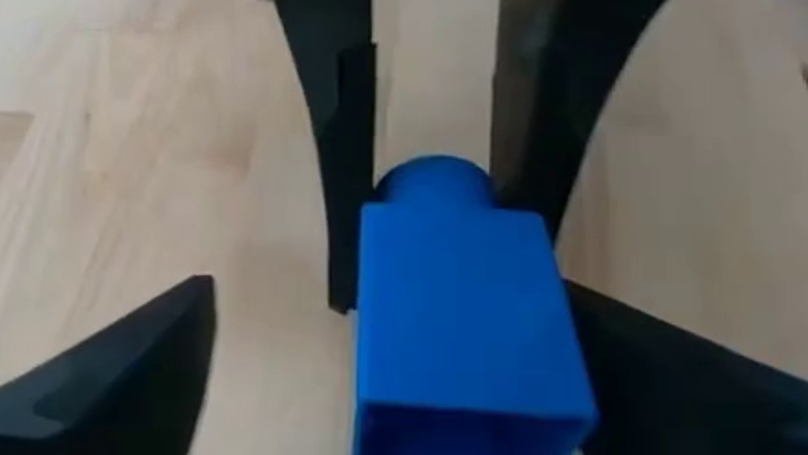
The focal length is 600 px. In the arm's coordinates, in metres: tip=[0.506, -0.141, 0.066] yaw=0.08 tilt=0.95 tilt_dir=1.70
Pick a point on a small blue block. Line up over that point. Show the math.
Small blue block: at (473, 406)
Going straight down, the gripper lands at: (373, 408)
Gap right in the image ≈ 0.011 m
Gap up in the image ≈ -0.024 m
Image right, in the arm's axes = (cos(yaw), sin(yaw)) = (cos(0.08), sin(0.08)) = (0.997, 0.080)
Image up, in the arm's axes = (-sin(yaw), cos(yaw)) = (-0.080, 0.997)
Move = gap right * image right + gap up * image up = 0.011 * (0.997, 0.080) + (-0.024) * (-0.080, 0.997) = (0.013, -0.023) m
New position = tip + move = (0.506, -0.141) + (0.013, -0.023) = (0.519, -0.164) m
Distance to move = sqrt(0.013^2 + (-0.023)^2) = 0.026 m
Already lined up (within 0.02 m)? 0.026 >= 0.02, so no
